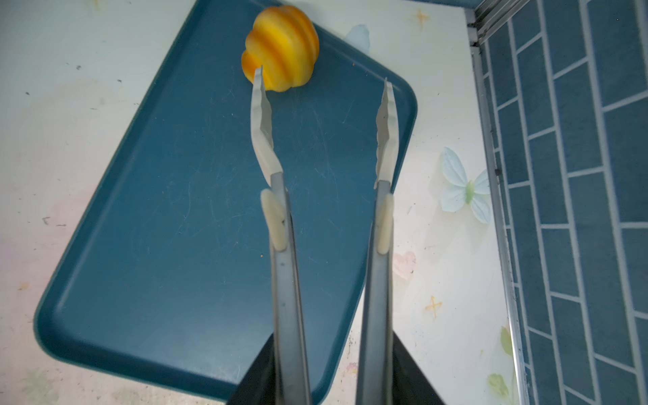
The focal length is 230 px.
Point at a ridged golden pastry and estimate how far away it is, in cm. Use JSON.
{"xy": [280, 47], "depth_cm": 22.0}
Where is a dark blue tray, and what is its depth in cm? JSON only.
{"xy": [176, 227], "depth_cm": 22.5}
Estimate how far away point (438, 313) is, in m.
0.30
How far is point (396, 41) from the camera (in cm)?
31.1
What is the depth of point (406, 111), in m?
0.30
